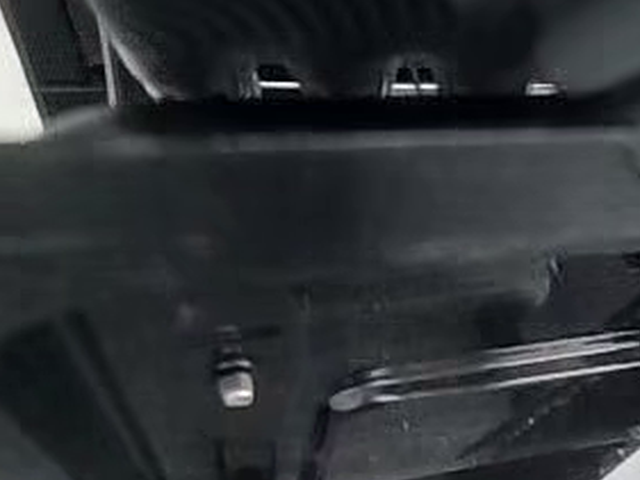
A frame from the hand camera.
What depth would a depth sensor at the camera report for the point at (3, 321)?
A. 5.3 inches B. 2.1 inches C. 8.3 inches D. 3.4 inches
D.

What depth would a depth sensor at the camera report for the point at (304, 240)?
A. 5.1 inches B. 1.7 inches C. 2.9 inches D. 1.0 inches
C.

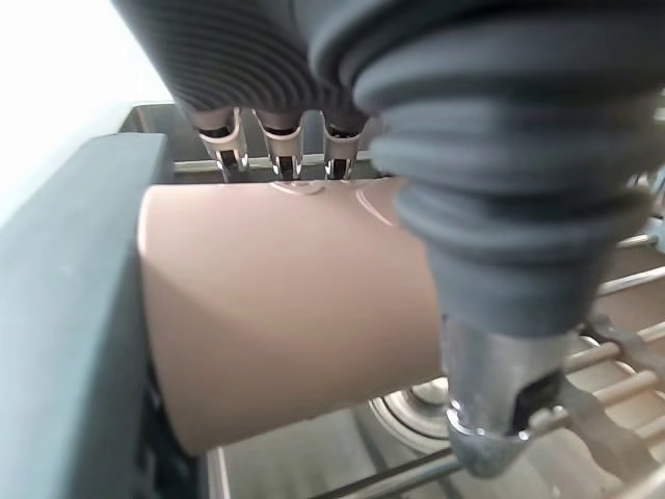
What depth would a depth sensor at the camera report for the point at (466, 310)?
A. 5.2 inches B. 2.5 inches
B.

What depth would a depth sensor at the camera report for the point at (459, 291)?
A. 2.4 inches B. 4.6 inches
A.

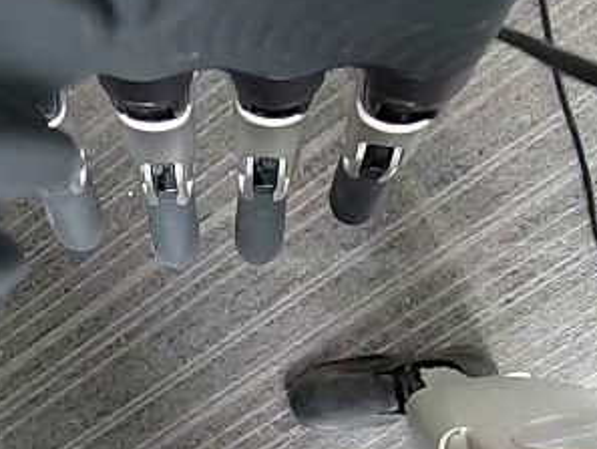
What depth would a depth sensor at the camera report for the point at (348, 39)?
A. 0.7 inches B. 2.2 inches C. 1.2 inches D. 3.8 inches
D.

What depth would a depth sensor at the camera report for the point at (493, 75)?
A. 17.2 inches B. 24.5 inches
B.

